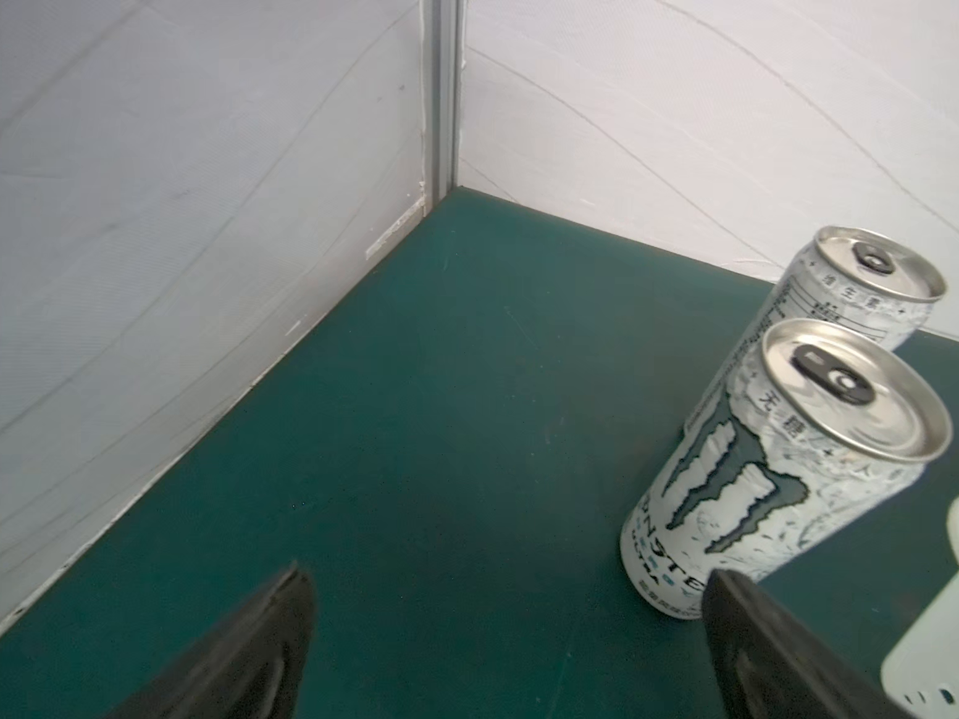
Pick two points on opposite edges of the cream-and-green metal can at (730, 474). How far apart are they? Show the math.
True size ≈ 14.4 cm
Edges: (620, 544), (906, 364)
Size in pixels = sqrt((906 - 620)^2 + (544 - 364)^2) = 338 px
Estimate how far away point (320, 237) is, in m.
0.35
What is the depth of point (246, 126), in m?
0.26
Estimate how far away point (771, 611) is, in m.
0.08
